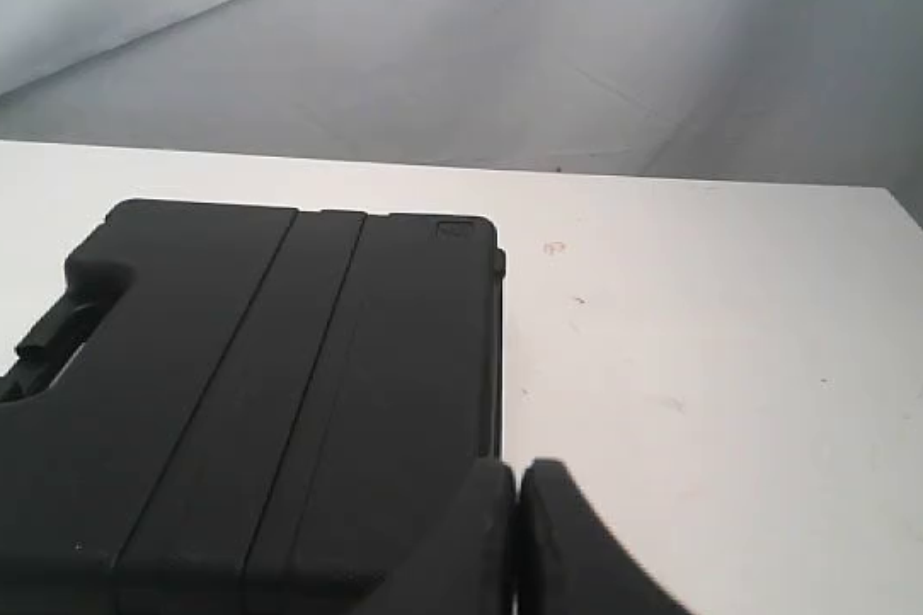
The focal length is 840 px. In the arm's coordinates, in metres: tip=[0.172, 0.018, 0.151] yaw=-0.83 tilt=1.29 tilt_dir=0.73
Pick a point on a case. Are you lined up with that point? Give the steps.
Case: at (235, 414)
Where the gripper would land if lowered straight down: below the picture
Gap right in the picture ≈ -0.096 m
Gap up in the picture ≈ 0.163 m
Picture right, in the arm's axes = (cos(yaw), sin(yaw)) = (cos(-0.83), sin(-0.83)) = (0.675, -0.738)
Picture up, in the arm's axes = (-sin(yaw), cos(yaw)) = (0.738, 0.675)
Move = gap right × picture right + gap up × picture up = -0.096 × (0.675, -0.738) + 0.163 × (0.738, 0.675) = (0.055, 0.181) m
Target = tip + move = (0.172, 0.018) + (0.055, 0.181) = (0.227, 0.199) m
Length of the move = √(0.055² + 0.181²) = 0.189 m
Lined up (within 0.02 m)? 0.189 ≥ 0.02, so no
